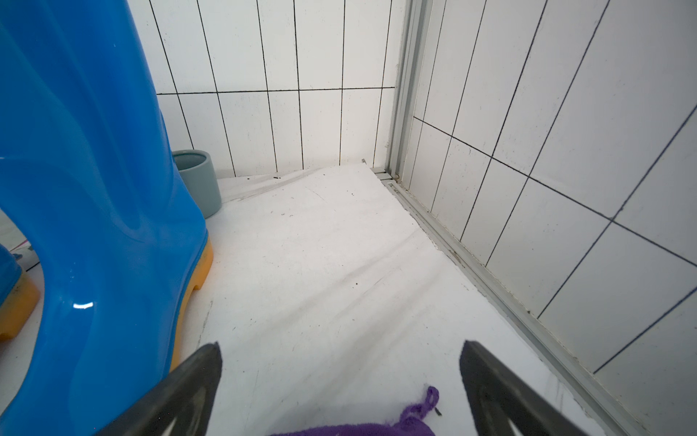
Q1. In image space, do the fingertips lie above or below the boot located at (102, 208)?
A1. Below.

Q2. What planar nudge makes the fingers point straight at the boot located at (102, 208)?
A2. 15.9cm to the left / 2.0cm up.

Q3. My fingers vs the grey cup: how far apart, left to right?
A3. 19.0cm to the left.

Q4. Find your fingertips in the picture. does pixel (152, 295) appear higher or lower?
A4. Higher.

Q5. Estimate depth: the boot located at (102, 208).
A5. 16.3cm.

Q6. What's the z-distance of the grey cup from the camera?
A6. 32.2cm.

